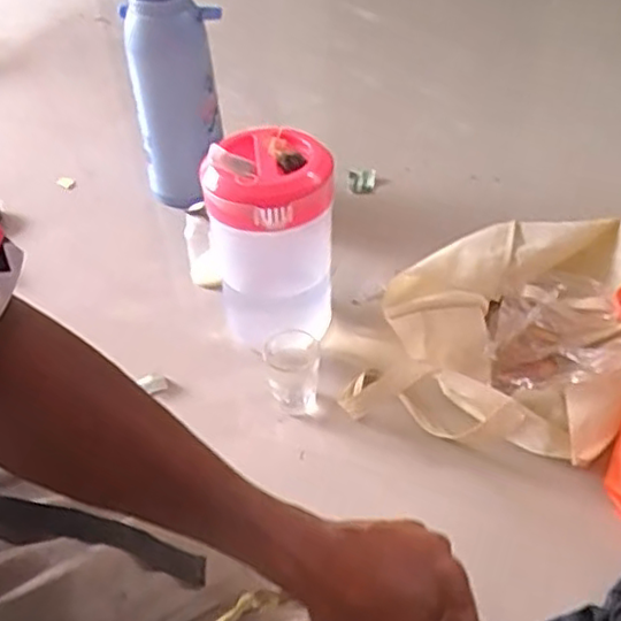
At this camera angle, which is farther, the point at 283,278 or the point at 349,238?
the point at 349,238

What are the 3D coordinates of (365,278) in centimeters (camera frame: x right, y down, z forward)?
(8.1, -4.7, 111.8)

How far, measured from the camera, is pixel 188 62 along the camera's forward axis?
114.1 centimetres

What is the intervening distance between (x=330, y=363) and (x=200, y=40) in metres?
0.548

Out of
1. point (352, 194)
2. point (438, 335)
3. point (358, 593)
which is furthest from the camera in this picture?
point (352, 194)

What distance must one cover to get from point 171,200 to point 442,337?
0.519 m

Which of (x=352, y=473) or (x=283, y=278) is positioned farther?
(x=283, y=278)

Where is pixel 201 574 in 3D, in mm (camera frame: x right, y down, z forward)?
(-89, 217, 609)

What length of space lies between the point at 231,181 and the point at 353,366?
29.9 centimetres

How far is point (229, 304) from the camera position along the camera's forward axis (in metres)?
1.028

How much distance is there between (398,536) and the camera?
1.394ft

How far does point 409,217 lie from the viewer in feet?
4.080

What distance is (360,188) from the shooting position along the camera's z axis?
132.4cm

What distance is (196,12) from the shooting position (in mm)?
1140

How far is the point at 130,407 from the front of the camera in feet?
1.423

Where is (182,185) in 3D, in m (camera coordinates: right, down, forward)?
(-0.205, -0.200, 1.194)

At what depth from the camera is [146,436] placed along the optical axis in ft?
1.397

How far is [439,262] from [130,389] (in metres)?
0.661

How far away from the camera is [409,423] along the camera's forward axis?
916 millimetres

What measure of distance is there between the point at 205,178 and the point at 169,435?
1.655 feet

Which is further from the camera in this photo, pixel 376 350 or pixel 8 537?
pixel 376 350

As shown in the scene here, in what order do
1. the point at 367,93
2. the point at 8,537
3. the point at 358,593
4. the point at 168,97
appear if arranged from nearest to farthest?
the point at 358,593
the point at 8,537
the point at 168,97
the point at 367,93

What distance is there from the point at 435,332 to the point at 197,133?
1.655ft
